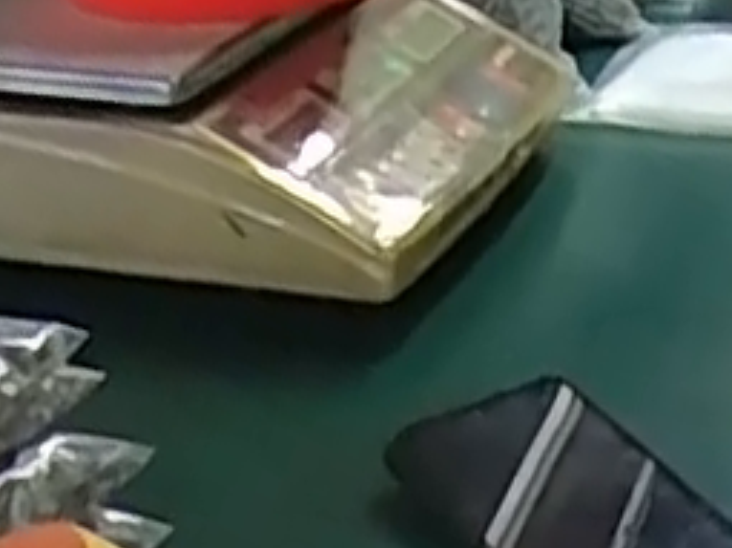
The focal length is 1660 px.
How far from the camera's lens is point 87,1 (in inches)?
30.68

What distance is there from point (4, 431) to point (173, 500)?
26.3 centimetres

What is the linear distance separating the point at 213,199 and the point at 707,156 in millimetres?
310

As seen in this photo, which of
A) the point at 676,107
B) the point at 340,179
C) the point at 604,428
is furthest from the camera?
the point at 676,107

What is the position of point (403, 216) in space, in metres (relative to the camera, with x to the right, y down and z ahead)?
(0.017, -0.025, 0.727)

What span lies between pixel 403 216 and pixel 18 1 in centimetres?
20.3

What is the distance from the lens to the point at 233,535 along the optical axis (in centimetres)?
78.2

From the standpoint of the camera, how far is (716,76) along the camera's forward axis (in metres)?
0.960

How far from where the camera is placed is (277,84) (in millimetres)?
765

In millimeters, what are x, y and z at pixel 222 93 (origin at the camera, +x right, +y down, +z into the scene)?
(-61, -79, 739)

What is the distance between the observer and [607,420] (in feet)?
1.952

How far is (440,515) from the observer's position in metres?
0.592

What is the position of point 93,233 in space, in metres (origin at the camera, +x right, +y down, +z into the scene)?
(-0.117, -0.017, 0.741)

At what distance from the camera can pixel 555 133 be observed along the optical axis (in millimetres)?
922

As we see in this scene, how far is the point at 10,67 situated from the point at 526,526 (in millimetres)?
317

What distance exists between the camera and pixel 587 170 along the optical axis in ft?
2.944

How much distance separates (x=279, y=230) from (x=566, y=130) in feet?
0.887

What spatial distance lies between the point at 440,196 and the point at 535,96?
175 millimetres

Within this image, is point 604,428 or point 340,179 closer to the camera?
point 604,428

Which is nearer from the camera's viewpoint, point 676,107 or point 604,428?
point 604,428

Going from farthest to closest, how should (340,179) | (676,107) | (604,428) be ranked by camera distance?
(676,107), (340,179), (604,428)

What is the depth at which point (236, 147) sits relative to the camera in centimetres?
71.0
